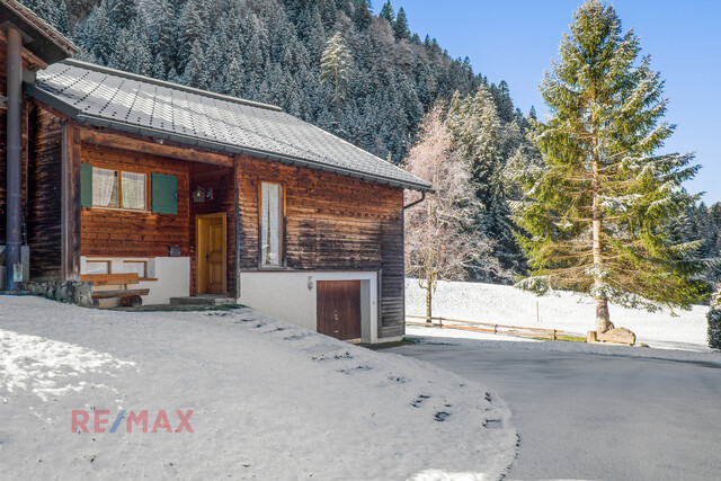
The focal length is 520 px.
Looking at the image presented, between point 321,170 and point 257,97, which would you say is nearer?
point 321,170

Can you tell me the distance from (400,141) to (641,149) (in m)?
45.4

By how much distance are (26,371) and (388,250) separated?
11988mm

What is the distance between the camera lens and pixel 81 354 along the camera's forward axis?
5793mm

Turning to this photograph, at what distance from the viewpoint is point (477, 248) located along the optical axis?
93.0 ft

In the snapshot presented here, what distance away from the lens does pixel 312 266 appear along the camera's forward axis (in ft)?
45.8

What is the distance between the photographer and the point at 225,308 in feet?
37.3

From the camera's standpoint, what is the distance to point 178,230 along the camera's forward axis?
44.0 feet

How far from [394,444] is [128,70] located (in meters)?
57.5

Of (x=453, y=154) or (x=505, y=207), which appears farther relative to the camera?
(x=505, y=207)

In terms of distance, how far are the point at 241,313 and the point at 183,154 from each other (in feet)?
12.3

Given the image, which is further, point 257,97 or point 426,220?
point 257,97

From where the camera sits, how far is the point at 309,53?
7662 centimetres

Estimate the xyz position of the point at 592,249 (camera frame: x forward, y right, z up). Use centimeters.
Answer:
(1928, 865, -34)

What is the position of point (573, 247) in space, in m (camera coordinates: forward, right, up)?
(18.70, 7.74, -0.24)

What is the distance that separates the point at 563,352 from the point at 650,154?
7.97 m

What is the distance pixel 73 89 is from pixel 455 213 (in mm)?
19145

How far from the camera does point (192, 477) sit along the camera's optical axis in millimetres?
4156

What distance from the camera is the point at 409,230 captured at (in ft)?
89.5

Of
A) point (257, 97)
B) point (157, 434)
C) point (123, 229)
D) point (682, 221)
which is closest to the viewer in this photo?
point (157, 434)

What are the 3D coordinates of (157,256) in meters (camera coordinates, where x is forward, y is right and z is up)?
(12.84, -5.06, -0.39)

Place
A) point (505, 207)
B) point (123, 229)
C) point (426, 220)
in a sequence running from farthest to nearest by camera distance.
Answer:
1. point (505, 207)
2. point (426, 220)
3. point (123, 229)

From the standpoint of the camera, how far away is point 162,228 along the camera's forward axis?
514 inches
